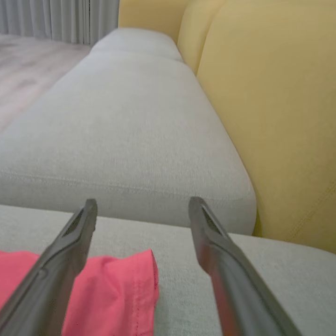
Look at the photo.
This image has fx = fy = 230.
From the camera, how far is the yellow backrest seen at (329, 116) (cm)?
Answer: 38.6 cm
Can you tell how much farther the camera is from the surface at (278, 175) than from the surface at (251, 253) (cm)?
Answer: 17.4 cm
Of the surface at (109, 276) and the surface at (15, 99), which sits deeper in the scene?
Answer: the surface at (15, 99)
the camera and the surface at (121, 290) less than 7 cm apart?
Answer: no
is the surface at (190, 172) nearer to camera compared to the surface at (18, 57)
Answer: yes
Can you measure the yellow backrest seen at (329, 116) to the surface at (190, 172) (cm)?
Answer: 23.0 cm
